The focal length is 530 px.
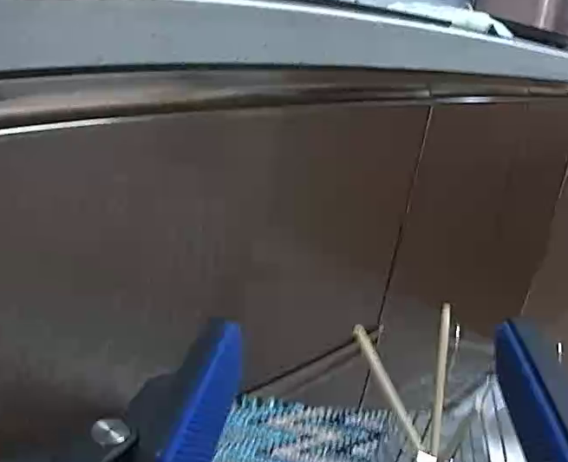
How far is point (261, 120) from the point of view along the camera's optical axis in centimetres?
41.2

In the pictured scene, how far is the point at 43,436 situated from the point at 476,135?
1.990 feet

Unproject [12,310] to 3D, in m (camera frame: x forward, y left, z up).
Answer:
(0.334, 0.190, -0.057)

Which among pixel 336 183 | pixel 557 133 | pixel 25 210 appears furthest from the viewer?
pixel 557 133

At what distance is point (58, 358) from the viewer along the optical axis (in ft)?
1.234

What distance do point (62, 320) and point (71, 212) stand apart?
0.086m

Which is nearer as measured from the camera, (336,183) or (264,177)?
(264,177)

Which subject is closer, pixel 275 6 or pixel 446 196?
pixel 275 6

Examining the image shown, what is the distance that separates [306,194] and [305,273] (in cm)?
9.2

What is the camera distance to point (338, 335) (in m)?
0.632

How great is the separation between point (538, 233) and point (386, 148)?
2.129 ft

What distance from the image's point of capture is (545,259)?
1.081 m

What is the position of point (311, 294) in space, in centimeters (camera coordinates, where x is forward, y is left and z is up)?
(55.8, -2.8, -6.7)

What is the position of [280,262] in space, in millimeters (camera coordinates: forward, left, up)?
(502, 4, -30)

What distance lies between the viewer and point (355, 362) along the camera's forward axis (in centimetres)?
66.7

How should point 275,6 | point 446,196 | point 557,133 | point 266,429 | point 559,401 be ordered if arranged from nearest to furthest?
point 559,401 < point 275,6 < point 266,429 < point 446,196 < point 557,133

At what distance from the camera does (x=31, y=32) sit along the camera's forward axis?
26.0 cm

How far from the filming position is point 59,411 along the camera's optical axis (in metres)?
0.395

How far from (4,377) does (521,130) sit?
75.0 cm

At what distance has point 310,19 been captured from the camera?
388 millimetres

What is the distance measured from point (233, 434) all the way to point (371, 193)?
0.918ft

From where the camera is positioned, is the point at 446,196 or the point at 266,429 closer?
the point at 266,429

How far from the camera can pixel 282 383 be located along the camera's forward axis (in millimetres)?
580
